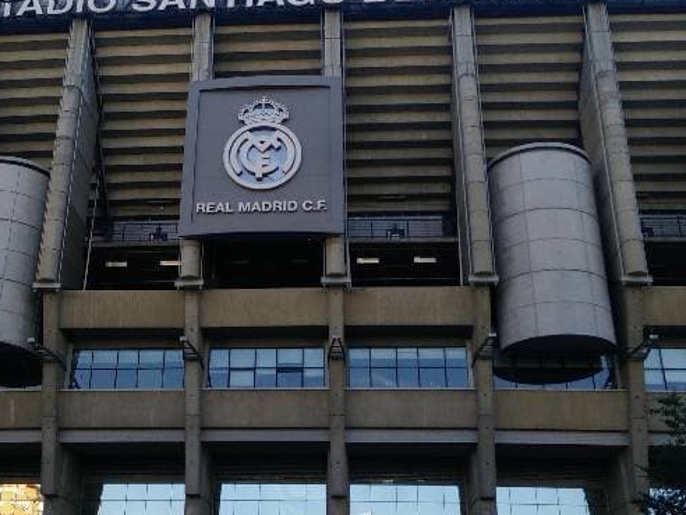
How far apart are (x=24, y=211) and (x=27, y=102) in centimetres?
882

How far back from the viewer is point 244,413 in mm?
40292

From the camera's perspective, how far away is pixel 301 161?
43051 mm

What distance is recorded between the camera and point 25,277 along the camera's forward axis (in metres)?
41.9

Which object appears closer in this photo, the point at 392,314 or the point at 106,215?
the point at 392,314

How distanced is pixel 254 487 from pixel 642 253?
825 inches

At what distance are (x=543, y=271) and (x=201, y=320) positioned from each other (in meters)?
15.7

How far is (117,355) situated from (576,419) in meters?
21.6

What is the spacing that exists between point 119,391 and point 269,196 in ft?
37.5

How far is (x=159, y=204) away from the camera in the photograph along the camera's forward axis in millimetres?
50384

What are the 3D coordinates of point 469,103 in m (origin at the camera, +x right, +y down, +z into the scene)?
(6.11, -7.47, 44.06)

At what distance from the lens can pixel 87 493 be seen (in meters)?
43.0

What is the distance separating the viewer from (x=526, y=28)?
4739cm

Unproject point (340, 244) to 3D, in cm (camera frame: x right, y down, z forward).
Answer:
(-12, -59, 4172)

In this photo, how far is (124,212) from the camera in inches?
1991

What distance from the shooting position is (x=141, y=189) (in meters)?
50.0

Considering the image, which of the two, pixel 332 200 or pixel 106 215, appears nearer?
pixel 332 200

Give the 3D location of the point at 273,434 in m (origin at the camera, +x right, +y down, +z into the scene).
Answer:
(-3.10, 7.89, 40.16)

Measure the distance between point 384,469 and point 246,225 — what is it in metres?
13.4

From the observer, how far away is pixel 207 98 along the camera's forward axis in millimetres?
44559
